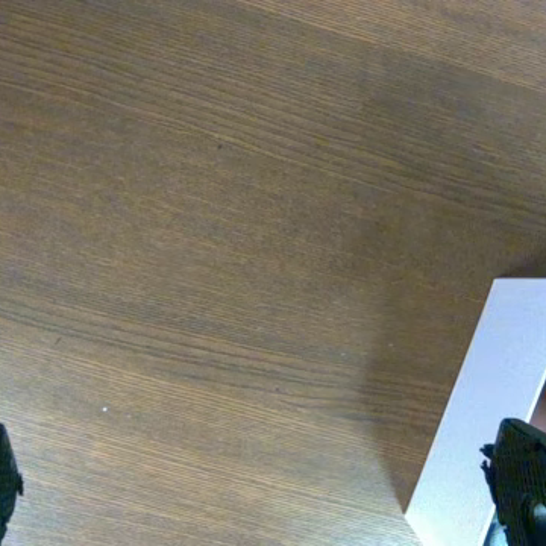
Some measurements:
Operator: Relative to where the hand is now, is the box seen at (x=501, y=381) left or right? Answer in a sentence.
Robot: To line up with the box seen at (x=501, y=381), the gripper must shift right.
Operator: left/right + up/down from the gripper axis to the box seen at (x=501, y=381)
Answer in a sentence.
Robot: The sideways and vertical offset from the gripper's axis to the box seen at (x=501, y=381) is 15.3 cm right and 12.3 cm down.
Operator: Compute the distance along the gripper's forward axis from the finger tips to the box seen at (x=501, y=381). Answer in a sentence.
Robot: The forward distance from the fingertips along the tool axis to the box seen at (x=501, y=381) is 17.6 cm.
